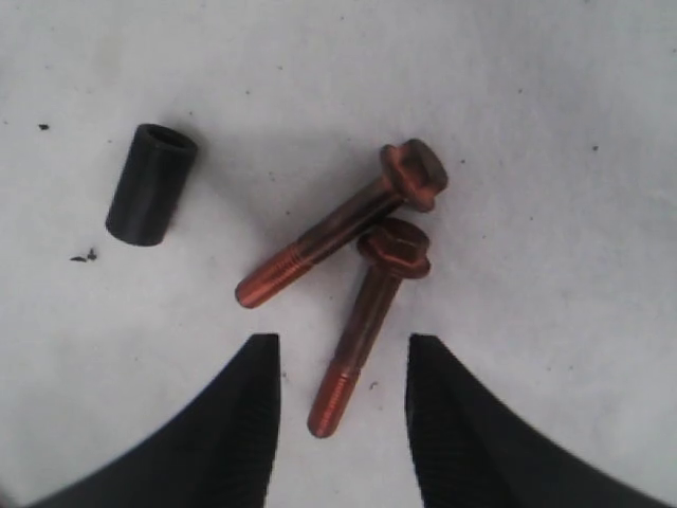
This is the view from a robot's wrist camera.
The picture puts the black sleeve at a depth of 6in.
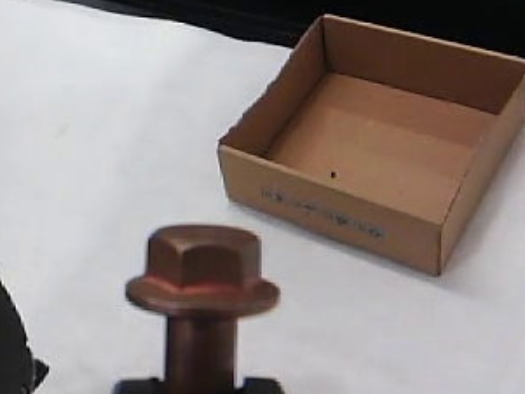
The picture puts the cardboard box at a depth of 20in.
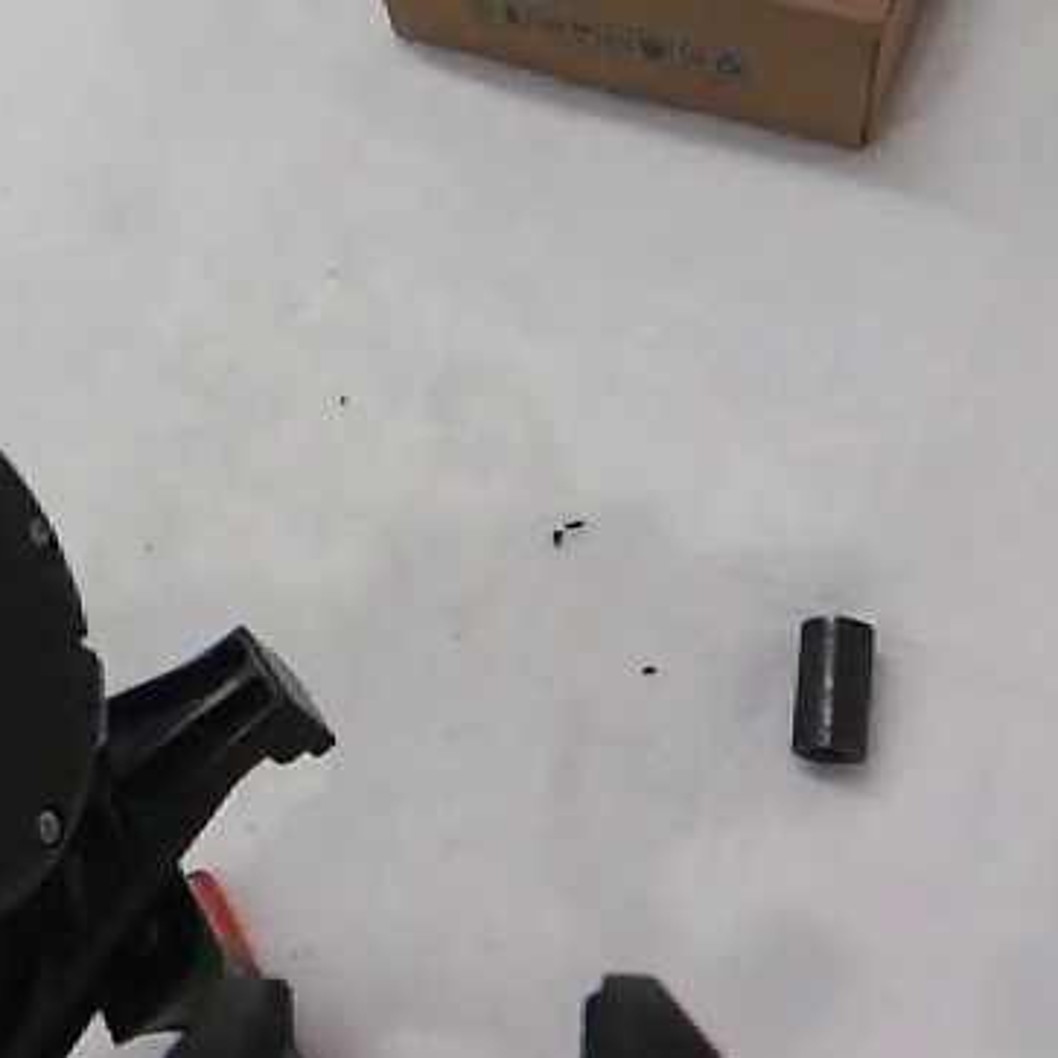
The picture puts the black sleeve at a depth of 13in.
